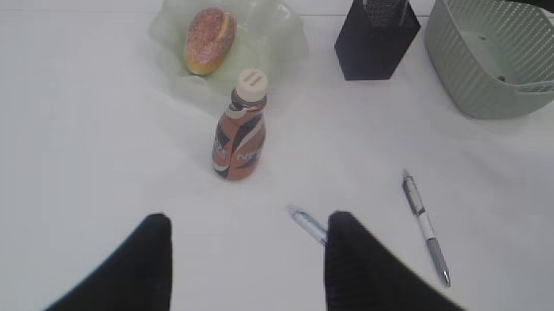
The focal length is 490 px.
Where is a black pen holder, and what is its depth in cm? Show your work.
Pixel: (373, 44)
Endpoints: (343, 23), (407, 49)
Size in the image = √((407 - 343)² + (49 - 23)²) = 69 px
True size ≈ 9.5 cm
Distance = focal length · true size / size in the image = 490 · 9.5 / 69 = 67.5 cm
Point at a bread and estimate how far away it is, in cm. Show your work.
Pixel: (212, 29)
Endpoints: (197, 75), (219, 9)
Size in the image = √((219 - 197)² + (75 - 9)²) = 70 px
True size ≈ 9.8 cm
Distance = focal length · true size / size in the image = 490 · 9.8 / 70 = 68.6 cm
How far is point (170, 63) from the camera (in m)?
0.66
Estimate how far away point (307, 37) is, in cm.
76.0
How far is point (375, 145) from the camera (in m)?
0.66
